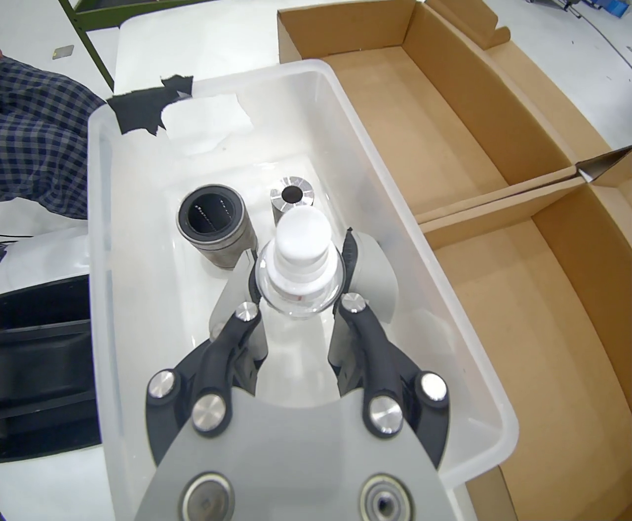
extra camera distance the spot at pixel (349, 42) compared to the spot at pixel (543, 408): 13.9 cm.
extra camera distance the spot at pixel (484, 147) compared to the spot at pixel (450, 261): 4.9 cm.
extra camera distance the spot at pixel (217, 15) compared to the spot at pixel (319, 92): 17.6 cm.
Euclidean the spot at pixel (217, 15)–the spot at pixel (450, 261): 53.7 cm.
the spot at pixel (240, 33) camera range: 36.4 cm.
